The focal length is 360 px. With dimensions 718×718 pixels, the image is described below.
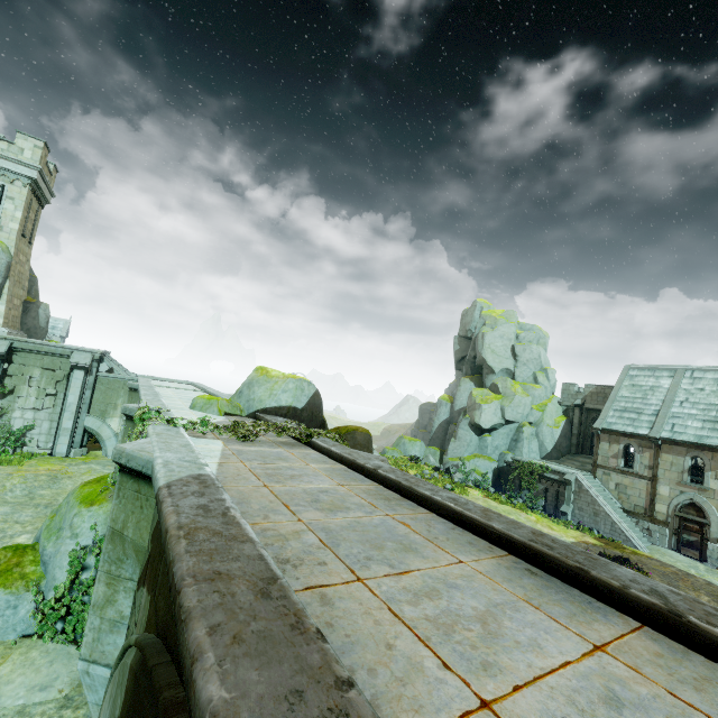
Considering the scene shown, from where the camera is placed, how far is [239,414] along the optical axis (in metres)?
12.9

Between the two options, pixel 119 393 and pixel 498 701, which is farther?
pixel 119 393

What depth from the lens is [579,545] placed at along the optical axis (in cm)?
2286

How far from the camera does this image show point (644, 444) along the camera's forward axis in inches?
1056

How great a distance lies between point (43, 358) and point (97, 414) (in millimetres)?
4067

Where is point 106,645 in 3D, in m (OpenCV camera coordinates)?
(-3.64, 4.12, 5.16)

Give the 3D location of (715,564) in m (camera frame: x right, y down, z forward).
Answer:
(22.20, 12.83, 22.38)

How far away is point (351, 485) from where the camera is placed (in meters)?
6.09

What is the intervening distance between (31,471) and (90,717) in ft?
51.6

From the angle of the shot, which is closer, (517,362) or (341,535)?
(341,535)

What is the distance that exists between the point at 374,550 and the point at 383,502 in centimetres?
174

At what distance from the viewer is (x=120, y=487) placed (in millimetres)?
5363

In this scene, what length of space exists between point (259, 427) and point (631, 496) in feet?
99.5

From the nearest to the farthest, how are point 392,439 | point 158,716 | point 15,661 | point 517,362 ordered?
1. point 158,716
2. point 15,661
3. point 517,362
4. point 392,439

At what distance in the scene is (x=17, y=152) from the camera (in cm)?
1923

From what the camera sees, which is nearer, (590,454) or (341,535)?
(341,535)

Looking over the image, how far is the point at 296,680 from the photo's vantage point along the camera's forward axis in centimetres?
166

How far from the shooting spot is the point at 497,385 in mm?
36812

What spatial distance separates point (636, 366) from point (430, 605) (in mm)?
37248

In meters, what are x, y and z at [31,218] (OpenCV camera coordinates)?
(-19.30, -8.31, 21.19)

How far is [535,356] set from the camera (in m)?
38.2

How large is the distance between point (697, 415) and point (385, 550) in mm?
32372

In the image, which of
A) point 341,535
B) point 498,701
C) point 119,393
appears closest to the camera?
point 498,701
